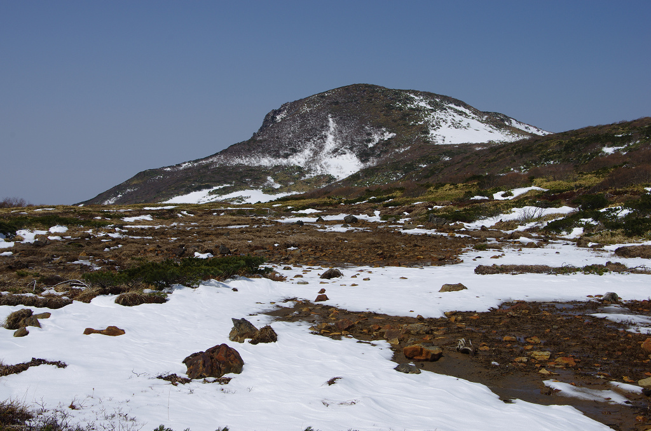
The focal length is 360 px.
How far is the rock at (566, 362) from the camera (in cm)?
528.9
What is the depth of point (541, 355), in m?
5.512
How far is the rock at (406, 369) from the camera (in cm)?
516.0
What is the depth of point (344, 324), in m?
7.031
